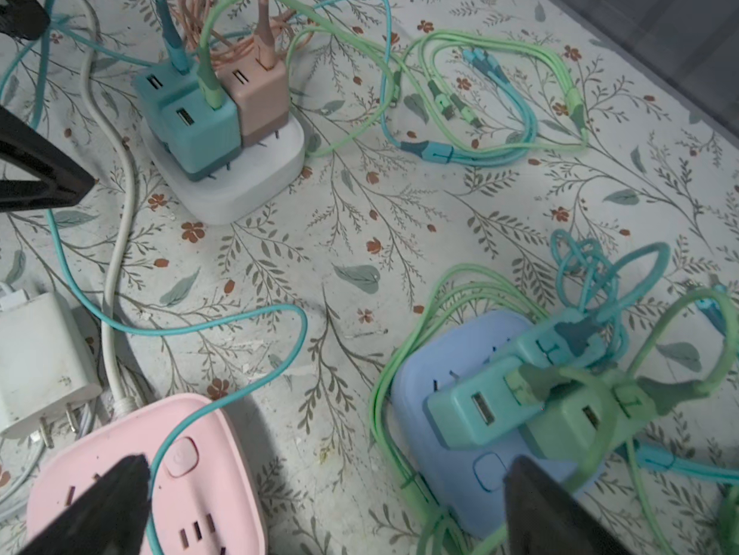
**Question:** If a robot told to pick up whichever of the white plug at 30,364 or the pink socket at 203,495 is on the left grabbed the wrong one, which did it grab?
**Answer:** the pink socket

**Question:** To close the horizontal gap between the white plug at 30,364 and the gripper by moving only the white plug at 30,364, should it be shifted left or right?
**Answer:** right

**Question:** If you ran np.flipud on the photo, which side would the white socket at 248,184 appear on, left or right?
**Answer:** left

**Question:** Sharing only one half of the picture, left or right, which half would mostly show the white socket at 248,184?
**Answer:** left

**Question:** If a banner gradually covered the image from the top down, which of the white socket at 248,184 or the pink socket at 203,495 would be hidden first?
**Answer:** the white socket

